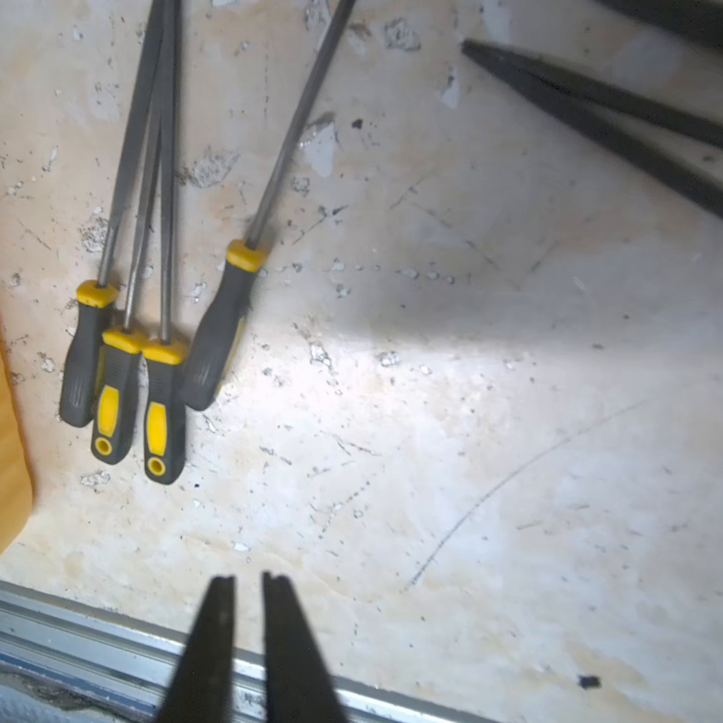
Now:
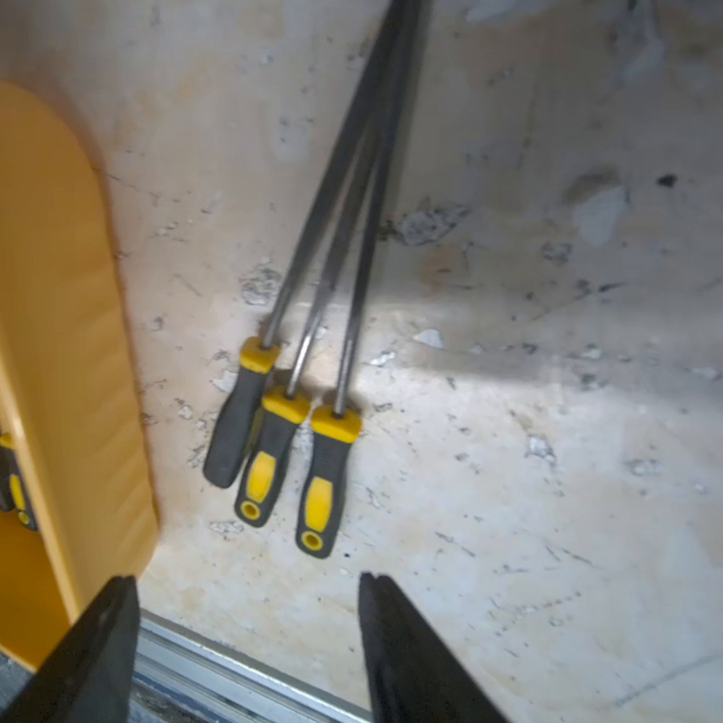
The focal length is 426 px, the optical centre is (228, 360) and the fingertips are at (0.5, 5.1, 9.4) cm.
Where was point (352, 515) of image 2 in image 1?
[195, 443]
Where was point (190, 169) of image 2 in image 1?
[29, 132]
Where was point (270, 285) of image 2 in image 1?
[104, 233]
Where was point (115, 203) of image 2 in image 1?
out of view
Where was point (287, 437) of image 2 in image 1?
[128, 370]
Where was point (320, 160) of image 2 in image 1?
[127, 118]
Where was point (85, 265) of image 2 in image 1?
out of view
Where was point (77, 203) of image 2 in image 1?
out of view
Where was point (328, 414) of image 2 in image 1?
[157, 342]
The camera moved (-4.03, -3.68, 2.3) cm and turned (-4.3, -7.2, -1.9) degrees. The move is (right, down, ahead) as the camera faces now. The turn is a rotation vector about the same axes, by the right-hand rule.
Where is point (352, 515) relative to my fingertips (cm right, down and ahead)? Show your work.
Match in image 1: (195, 443)
Lens distortion: small
Without the rotation = (195, 443) rotated by (4.3, 7.2, 1.9) degrees = (247, 410)
Disparity in x = 247 - 352 = -105 px
Pixels from centre = 247 - 228 = 19 px
Depth = (focal length * move right - pixels from centre * move ahead) / disparity = (426 * (-4.03) - 19 * 2.3) / (-105) = (-1716.78 - 43.7) / (-105) = -1760.48 / (-105) = 16.8 cm
Right of the camera: about 4.9 cm
Down from the camera: about 5.7 cm
Offset = (right, down, depth) - fingertips = (4.9, 5.7, 16.8) - (0.5, 5.1, 9.4) = (4.4, 0.6, 7.4) cm
Is that point where the fingertips would close? no
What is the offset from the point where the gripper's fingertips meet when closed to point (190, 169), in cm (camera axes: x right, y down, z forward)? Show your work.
Match in image 1: (29, 132)
Lens distortion: small
Without the rotation = (29, 132) rotated by (4.3, 7.2, 1.9) degrees = (92, 96)
Disparity in x = 92 - 190 = -98 px
Pixels from centre = 92 - 228 = -136 px
Depth = (focal length * move right - pixels from centre * move ahead) / disparity = (426 * (-4.03) - (-136) * 2.3) / (-98) = (-1716.78 - (-312.8)) / (-98) = -1403.98 / (-98) = 14.3 cm
Right of the camera: about -1.3 cm
Down from the camera: about -6.0 cm
Offset = (right, down, depth) - fingertips = (-1.3, -6.0, 14.3) - (0.5, 5.1, 9.4) = (-1.8, -11.1, 4.9) cm
Is that point where the fingertips would close? no
